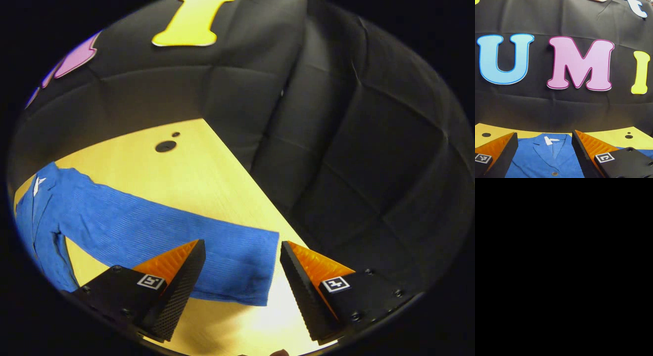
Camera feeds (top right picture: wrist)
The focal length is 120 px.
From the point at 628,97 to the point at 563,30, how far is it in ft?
1.973

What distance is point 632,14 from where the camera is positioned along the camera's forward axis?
1.891 feet

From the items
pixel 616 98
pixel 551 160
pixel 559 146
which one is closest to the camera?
pixel 551 160

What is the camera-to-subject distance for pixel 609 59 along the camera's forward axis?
62.0cm

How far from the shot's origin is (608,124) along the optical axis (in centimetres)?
72.1

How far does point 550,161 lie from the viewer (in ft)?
1.363

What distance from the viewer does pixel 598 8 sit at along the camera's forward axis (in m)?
0.561

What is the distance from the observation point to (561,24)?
564 mm

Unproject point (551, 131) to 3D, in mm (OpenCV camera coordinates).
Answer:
(-71, 298, 702)

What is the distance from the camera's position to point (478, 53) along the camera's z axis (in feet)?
1.731

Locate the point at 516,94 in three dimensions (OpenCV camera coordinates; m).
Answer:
(-0.256, 0.040, 0.616)

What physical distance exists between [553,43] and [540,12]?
0.227m

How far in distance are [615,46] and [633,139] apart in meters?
0.630

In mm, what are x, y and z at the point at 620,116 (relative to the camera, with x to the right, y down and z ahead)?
(378, 208, 722)

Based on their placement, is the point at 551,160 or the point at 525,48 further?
the point at 525,48

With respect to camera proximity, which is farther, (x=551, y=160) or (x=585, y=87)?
(x=585, y=87)

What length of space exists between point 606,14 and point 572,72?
1.546ft

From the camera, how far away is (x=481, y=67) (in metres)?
0.544

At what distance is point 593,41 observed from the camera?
1.954ft

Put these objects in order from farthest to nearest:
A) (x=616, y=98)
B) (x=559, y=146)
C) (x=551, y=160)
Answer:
(x=616, y=98) → (x=559, y=146) → (x=551, y=160)

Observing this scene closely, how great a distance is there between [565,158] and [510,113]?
419 mm

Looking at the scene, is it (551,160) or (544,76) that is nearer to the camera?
(551,160)

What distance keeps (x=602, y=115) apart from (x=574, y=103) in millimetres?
203
